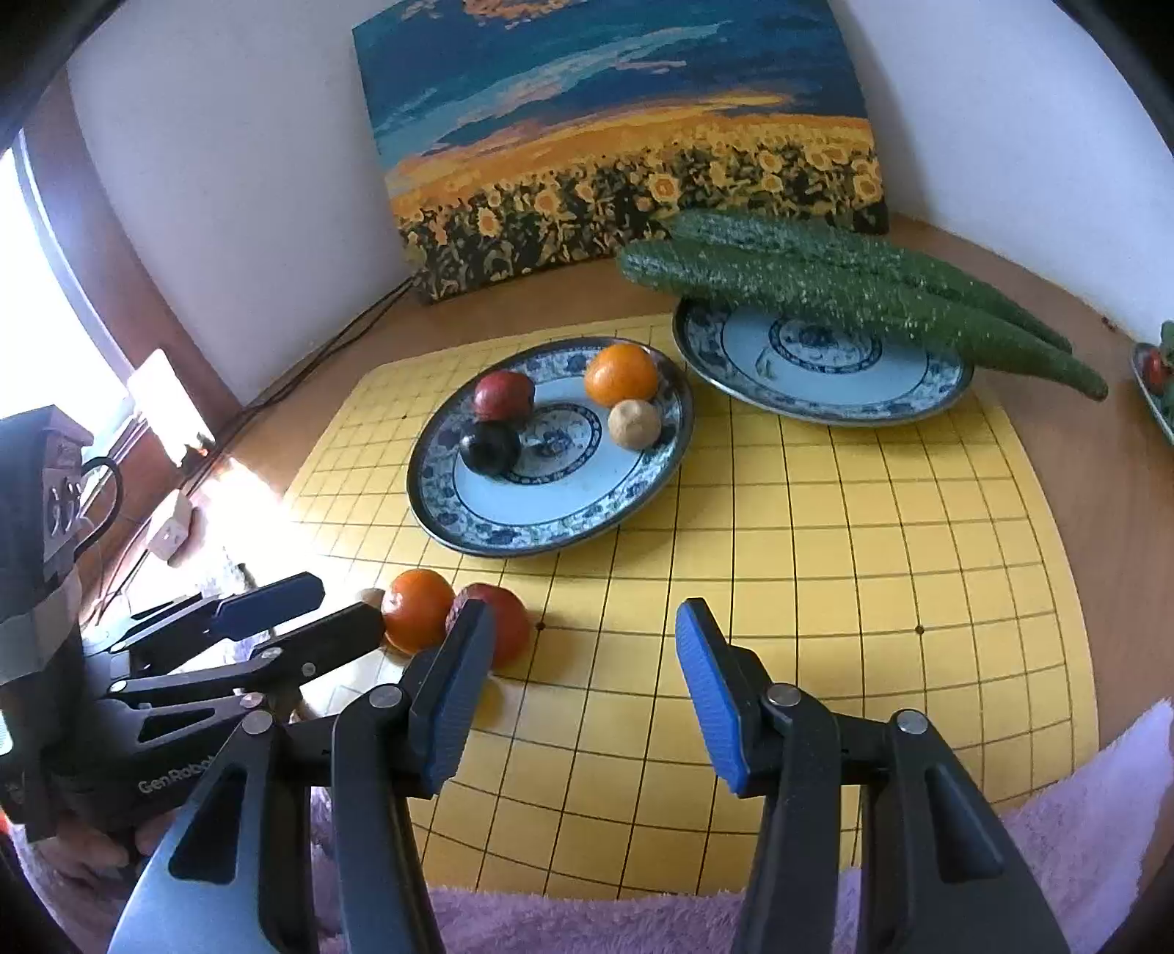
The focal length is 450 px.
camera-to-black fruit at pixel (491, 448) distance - 21 centimetres.
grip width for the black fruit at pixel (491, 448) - 3 centimetres.
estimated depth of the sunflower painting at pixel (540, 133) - 33 centimetres.
